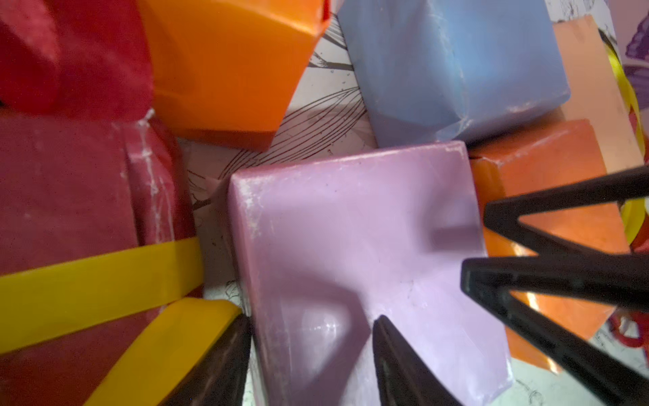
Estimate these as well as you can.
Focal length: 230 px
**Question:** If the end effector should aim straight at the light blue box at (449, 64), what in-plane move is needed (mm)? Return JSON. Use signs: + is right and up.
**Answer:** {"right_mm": 79, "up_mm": 94}

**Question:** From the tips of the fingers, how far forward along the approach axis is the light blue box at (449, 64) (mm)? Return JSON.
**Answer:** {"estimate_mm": 89}

